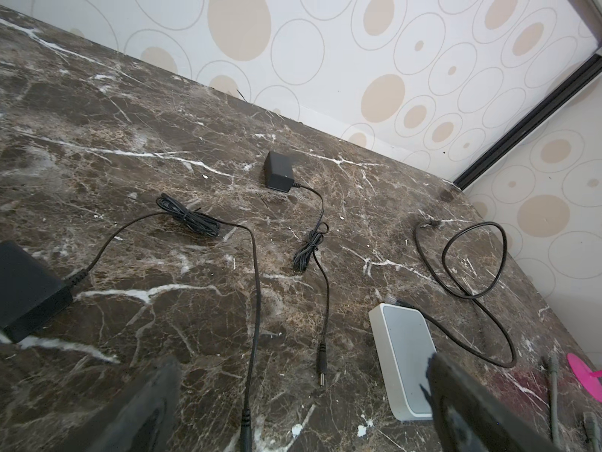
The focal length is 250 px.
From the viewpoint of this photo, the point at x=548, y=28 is 529 millimeters away.
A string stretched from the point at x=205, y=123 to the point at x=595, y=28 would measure 835 millimeters.
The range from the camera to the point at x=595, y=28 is 541 millimeters.
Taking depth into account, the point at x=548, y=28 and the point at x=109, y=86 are 826 millimeters apart.
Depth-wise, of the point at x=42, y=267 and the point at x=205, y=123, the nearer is the point at x=42, y=267.
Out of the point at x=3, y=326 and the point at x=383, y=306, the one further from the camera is the point at x=383, y=306.
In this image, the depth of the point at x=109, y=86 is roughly 332 millimeters.
